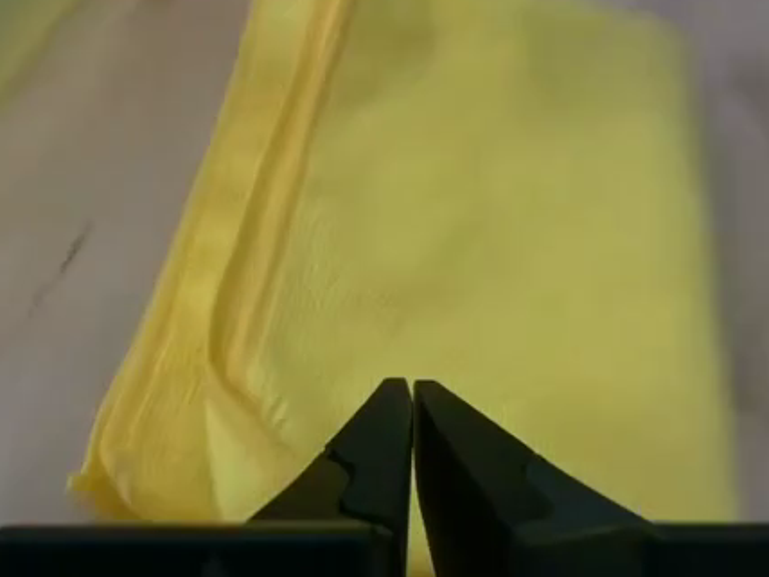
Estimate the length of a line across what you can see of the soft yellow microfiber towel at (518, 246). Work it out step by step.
Physical span ≈ 16.1 cm
Opposite edges: (175, 246), (707, 246)
Span in the image = 707 − 175 = 532 px
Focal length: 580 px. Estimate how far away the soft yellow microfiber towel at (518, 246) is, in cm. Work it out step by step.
Depth = focal length × physical span / span in the image = 580 × 16.1 / 532 = 17.6 cm
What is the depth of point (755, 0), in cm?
25.5
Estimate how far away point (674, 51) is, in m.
0.216
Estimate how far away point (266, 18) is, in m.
0.194
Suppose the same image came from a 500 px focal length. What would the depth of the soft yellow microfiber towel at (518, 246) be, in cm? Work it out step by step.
Depth = focal length × physical span / span in the image = 500 × 16.1 / 532 = 15.1 cm
